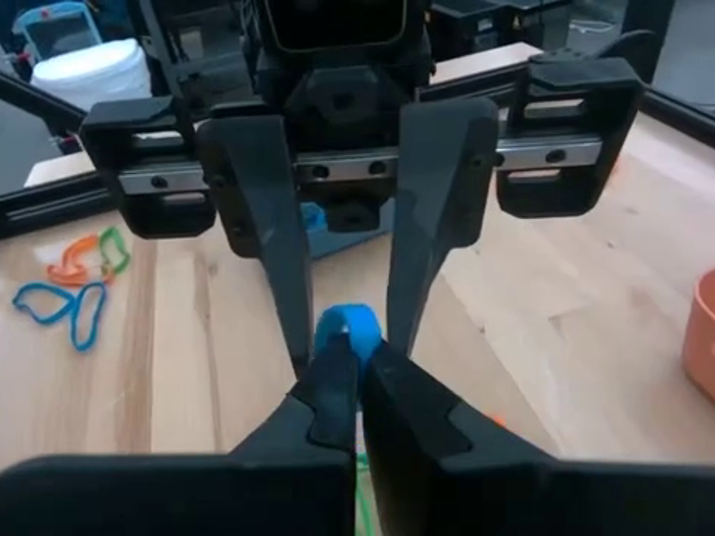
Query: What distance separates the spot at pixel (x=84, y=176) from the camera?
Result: 540 millimeters
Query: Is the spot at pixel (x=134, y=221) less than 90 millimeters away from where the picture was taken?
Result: No
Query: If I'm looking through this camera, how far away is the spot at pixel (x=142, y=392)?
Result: 331 millimeters
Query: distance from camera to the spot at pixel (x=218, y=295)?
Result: 398 millimeters
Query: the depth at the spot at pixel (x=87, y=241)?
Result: 477 millimeters
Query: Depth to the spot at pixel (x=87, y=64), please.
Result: 1830 millimeters
